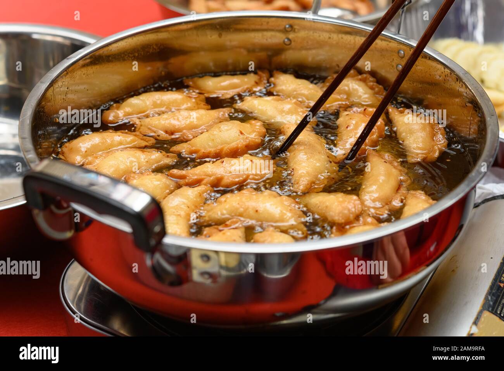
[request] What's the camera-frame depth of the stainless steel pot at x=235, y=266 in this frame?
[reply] ~49.0 cm.
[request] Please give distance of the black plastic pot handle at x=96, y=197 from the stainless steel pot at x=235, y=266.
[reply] ~9.5 cm.
